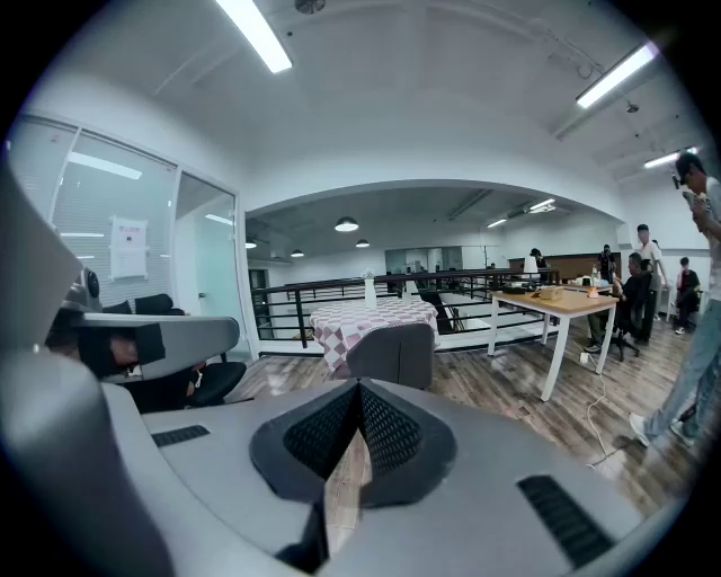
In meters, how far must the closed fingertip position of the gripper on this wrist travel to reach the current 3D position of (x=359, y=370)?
0.658

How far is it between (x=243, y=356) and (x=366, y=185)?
2.861m

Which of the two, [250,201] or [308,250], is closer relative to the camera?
[250,201]

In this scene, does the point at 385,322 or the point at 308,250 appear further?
the point at 308,250

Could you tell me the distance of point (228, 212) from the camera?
1823mm

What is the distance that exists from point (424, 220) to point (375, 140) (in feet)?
13.646

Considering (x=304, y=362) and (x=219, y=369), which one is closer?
(x=219, y=369)

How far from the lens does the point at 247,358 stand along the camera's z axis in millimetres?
2084

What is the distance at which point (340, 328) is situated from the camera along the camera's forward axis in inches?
37.55

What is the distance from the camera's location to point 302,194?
76.20 inches

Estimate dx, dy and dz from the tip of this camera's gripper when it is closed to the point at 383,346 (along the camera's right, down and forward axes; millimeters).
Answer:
(96, 159, 563)

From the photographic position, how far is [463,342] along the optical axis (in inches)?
77.22

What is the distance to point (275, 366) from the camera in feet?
6.274

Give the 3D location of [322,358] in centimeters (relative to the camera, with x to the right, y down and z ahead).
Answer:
(-50.8, 84.2, 210.2)

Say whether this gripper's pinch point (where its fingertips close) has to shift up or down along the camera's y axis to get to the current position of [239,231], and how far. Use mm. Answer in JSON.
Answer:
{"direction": "up", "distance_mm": 903}

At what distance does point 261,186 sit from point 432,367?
2.869 metres

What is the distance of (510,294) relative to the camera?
1.377 metres

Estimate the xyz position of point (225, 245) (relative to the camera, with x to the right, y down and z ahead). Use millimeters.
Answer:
(-1840, -668, 1889)

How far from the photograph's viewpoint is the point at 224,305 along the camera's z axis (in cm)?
202.1

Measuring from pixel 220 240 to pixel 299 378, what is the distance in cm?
209.0

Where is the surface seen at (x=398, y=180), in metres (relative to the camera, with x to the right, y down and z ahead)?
(0.440, -1.371, 1.799)

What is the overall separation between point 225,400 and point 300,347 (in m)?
1.196

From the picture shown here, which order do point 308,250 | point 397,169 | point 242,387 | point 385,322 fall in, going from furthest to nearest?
1. point 308,250
2. point 397,169
3. point 242,387
4. point 385,322

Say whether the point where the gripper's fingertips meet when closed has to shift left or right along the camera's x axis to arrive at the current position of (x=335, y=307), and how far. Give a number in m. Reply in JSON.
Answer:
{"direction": "left", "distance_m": 0.242}

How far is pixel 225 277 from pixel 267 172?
1603mm

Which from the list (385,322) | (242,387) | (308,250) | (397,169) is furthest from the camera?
(308,250)

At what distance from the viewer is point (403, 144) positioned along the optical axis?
67.84 inches
